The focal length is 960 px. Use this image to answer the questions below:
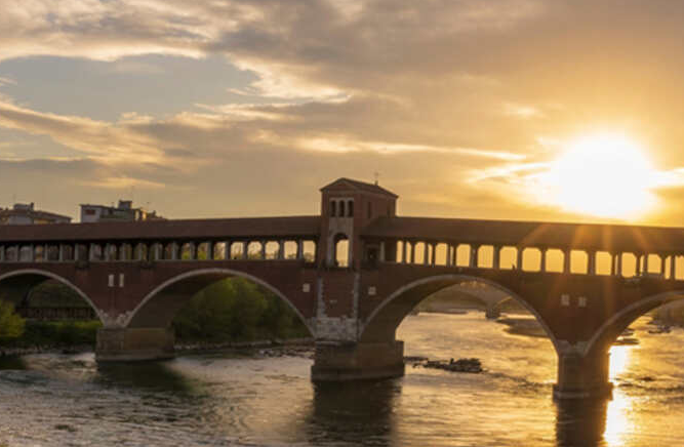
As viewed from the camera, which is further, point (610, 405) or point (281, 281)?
point (281, 281)

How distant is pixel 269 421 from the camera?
38.3 metres

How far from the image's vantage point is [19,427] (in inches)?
1350

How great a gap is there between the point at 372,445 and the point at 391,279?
20276 millimetres

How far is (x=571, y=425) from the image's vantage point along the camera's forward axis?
39079 mm

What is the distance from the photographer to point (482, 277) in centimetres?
5056

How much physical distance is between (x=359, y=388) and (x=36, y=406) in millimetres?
17488

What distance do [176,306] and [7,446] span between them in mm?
35192

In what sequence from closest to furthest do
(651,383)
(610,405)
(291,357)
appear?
(610,405), (651,383), (291,357)

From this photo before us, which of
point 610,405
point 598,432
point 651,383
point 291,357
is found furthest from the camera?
point 291,357

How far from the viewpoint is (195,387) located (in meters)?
48.8

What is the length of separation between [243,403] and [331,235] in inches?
580

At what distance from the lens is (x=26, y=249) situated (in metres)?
72.9

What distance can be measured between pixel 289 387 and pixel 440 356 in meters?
21.7

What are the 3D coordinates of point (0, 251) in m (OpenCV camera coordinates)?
(-26.04, 2.20, 72.98)

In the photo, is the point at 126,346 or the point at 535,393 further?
the point at 126,346

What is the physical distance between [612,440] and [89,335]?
45.2m

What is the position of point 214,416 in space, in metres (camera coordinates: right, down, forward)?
(-5.28, 8.03, 39.19)

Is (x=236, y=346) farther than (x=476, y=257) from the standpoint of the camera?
Yes

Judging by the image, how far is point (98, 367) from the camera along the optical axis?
57224 mm

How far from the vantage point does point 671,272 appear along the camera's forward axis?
46467 mm

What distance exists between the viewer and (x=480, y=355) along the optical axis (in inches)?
2851

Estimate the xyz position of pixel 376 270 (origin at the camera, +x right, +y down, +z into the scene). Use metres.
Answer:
(1.96, 2.66, 53.87)
